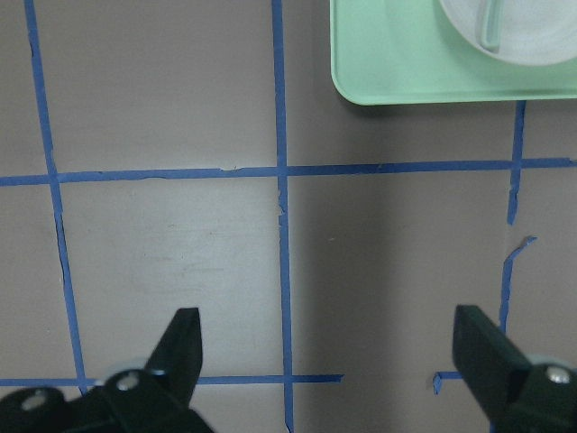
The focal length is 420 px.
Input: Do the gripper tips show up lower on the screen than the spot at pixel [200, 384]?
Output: No.
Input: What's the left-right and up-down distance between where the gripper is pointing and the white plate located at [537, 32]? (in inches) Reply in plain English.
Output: 8.5 in to the right and 6.3 in up in the gripper's own frame.
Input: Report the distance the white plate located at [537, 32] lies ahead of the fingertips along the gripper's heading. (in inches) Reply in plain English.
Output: 11.5 in ahead.
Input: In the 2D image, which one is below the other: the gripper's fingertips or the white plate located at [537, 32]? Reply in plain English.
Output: The gripper's fingertips appear below the white plate located at [537, 32] in the 2D image.
